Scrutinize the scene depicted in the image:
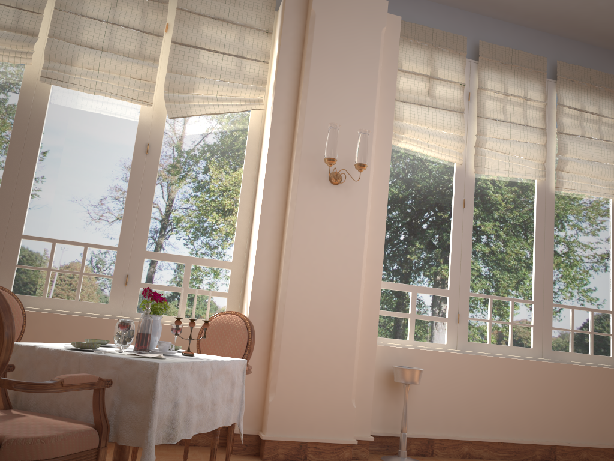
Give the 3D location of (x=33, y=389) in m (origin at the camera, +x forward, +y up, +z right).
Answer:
(1.66, -0.48, -0.85)

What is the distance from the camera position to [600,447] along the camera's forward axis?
446cm

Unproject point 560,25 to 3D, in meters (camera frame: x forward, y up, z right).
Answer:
(5.16, 2.05, 2.46)

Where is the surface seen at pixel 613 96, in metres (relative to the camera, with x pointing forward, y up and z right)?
(5.23, 1.38, 3.01)

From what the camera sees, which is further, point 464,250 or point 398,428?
point 464,250

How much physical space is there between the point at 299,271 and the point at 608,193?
327 cm

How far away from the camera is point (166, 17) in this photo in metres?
4.02

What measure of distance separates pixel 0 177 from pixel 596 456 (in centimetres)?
516

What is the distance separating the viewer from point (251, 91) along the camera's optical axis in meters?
4.08

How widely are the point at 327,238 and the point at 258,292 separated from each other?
615mm

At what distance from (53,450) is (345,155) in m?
2.74

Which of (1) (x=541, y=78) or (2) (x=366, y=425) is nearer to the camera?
(2) (x=366, y=425)

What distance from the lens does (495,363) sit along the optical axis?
4.34 meters

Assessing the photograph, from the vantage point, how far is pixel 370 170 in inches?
154

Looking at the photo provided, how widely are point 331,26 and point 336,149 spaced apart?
1.08 metres

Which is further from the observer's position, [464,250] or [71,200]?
[464,250]

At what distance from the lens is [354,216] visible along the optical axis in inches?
151

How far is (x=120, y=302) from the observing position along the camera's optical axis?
381 centimetres

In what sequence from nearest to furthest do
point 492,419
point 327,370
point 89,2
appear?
1. point 327,370
2. point 89,2
3. point 492,419

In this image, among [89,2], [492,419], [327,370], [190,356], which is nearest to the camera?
[190,356]

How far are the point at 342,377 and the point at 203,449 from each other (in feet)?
3.44

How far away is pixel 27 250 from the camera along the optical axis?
3.71m

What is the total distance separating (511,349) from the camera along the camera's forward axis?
4.57 metres
